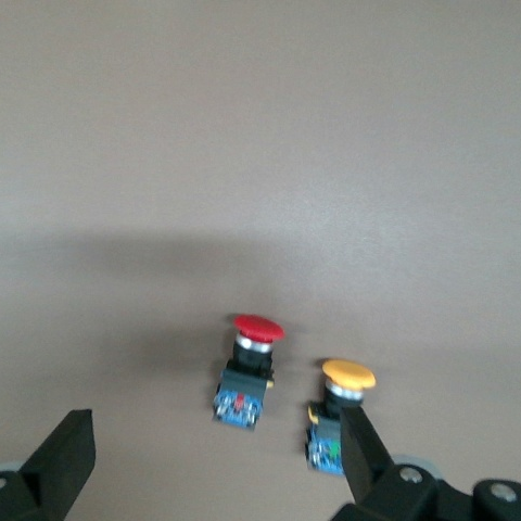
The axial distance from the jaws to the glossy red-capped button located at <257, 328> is 13.9 cm.
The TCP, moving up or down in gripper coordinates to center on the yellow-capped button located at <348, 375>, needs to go 3.6 cm down.
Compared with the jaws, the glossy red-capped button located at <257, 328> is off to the right.
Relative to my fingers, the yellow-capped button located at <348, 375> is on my right.
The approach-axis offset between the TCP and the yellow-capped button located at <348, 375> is 13.2 cm.
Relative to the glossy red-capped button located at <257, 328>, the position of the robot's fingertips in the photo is lower.
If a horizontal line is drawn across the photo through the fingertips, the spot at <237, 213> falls above it.
